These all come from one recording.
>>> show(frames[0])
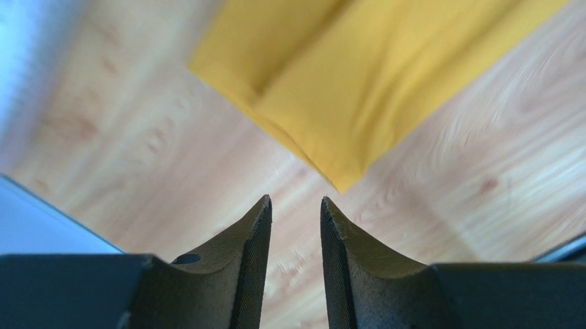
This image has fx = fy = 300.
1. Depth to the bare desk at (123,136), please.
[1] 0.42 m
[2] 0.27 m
2
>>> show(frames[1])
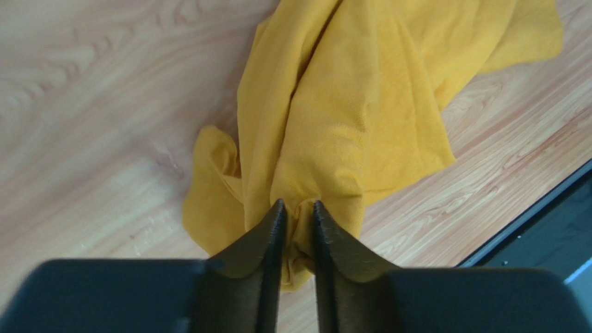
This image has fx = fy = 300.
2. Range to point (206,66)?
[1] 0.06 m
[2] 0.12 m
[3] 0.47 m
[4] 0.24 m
4
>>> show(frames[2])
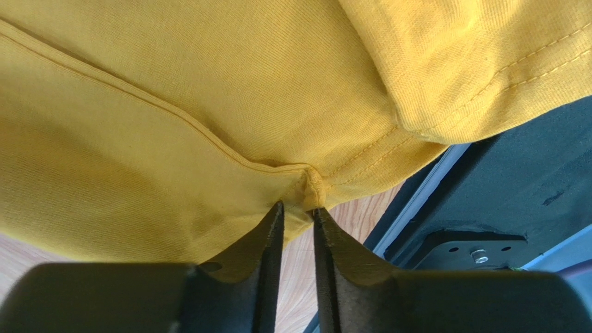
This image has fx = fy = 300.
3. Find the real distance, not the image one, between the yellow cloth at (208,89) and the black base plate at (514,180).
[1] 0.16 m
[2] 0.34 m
1
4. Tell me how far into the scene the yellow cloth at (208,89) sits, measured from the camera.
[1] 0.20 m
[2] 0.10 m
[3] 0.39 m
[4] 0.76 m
2
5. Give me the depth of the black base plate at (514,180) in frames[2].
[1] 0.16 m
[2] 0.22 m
1
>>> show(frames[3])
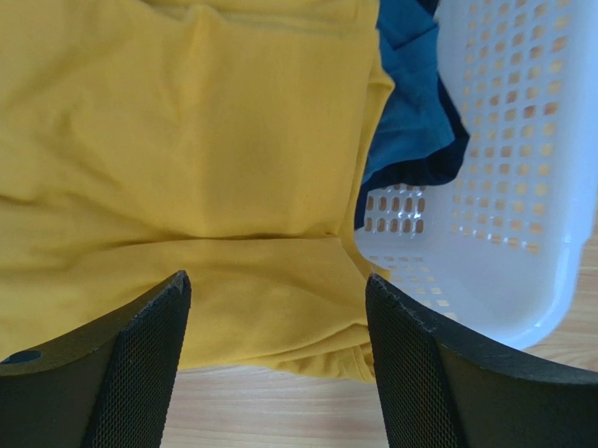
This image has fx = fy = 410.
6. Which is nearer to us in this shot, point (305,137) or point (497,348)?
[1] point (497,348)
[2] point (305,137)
1
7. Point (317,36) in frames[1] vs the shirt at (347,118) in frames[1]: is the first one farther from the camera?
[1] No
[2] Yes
2
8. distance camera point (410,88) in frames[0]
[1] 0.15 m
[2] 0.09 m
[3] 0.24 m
3
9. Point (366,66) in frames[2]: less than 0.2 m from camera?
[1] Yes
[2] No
1
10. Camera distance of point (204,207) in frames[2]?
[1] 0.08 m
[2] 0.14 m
2
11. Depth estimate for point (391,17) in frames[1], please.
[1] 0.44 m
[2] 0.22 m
2
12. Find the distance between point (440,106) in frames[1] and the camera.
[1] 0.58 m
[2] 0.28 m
2
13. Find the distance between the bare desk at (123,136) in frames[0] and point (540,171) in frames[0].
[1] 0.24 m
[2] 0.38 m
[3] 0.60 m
2
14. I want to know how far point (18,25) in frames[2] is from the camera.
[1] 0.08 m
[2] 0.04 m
1
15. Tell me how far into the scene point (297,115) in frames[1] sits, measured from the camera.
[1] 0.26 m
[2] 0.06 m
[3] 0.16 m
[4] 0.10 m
3
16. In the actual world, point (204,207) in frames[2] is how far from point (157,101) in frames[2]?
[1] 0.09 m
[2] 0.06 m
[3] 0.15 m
2
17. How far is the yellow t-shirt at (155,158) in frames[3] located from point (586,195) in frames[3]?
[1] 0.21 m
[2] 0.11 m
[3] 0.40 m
1
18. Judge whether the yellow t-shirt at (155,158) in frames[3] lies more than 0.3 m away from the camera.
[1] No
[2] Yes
1
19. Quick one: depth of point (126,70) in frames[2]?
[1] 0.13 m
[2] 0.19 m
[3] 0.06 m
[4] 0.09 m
4
